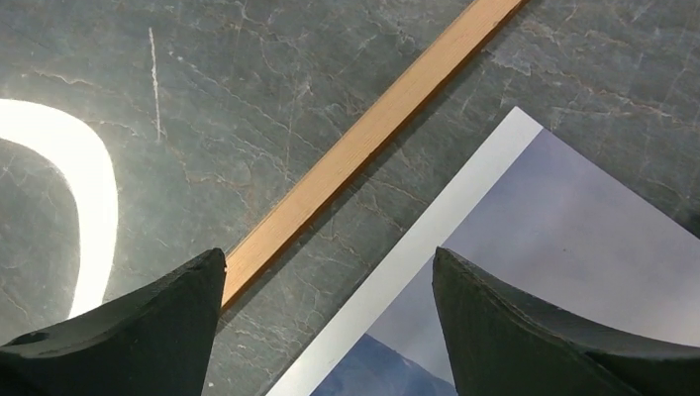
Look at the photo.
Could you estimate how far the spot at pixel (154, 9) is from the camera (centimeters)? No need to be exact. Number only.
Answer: 25
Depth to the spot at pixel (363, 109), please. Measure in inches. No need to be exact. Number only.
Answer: 9
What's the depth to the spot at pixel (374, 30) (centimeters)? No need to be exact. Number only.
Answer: 23
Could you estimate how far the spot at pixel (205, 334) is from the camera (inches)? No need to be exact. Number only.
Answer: 5
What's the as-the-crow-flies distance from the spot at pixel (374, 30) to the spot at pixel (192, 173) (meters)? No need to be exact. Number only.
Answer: 0.13
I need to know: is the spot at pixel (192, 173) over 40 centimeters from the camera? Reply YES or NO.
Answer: NO
